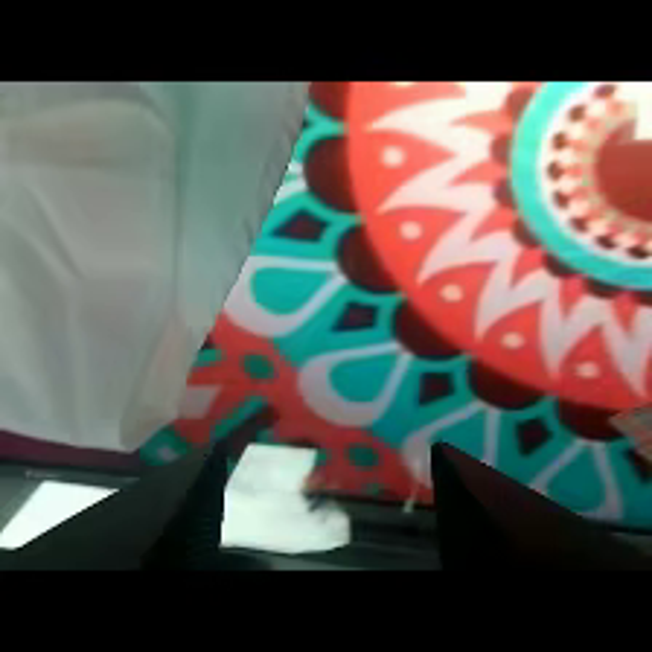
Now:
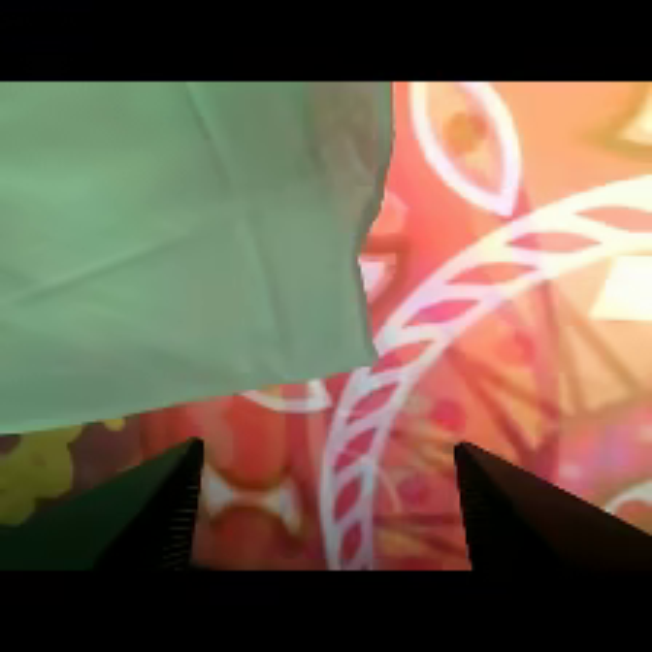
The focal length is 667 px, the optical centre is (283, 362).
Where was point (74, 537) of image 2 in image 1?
on the gripper
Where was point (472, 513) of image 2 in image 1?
on the gripper
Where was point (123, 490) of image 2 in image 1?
on the gripper
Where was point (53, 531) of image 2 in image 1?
on the gripper
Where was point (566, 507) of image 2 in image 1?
on the gripper
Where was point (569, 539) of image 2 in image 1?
on the gripper
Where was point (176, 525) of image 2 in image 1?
on the gripper
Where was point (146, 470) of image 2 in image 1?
on the gripper
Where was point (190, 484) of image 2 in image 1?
on the gripper
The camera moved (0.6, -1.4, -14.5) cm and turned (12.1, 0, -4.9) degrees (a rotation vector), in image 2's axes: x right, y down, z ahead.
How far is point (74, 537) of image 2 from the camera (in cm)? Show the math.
In image 1: it moves with the camera, so can't triangulate
Depth by eye ~ 10.8 cm
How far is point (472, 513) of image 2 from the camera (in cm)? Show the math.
In image 1: it moves with the camera, so can't triangulate
Depth by eye ~ 15.1 cm
